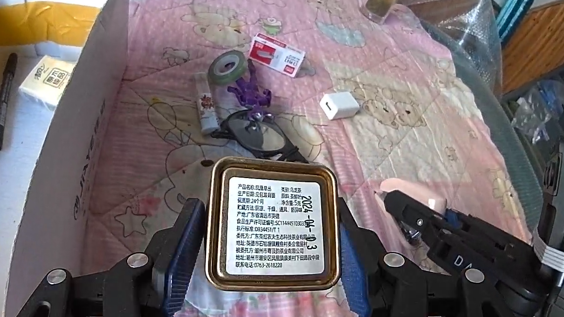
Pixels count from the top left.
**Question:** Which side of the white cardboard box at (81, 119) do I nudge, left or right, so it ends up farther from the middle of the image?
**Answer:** right

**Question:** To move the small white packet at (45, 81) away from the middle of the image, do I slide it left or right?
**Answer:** left

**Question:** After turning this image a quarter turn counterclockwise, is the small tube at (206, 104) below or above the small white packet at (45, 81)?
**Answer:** above

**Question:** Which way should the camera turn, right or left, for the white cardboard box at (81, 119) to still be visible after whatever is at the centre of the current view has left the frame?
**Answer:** left

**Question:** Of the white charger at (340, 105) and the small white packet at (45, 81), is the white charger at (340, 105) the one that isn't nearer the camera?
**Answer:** yes

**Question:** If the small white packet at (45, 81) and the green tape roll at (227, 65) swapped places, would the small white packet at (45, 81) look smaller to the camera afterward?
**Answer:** yes

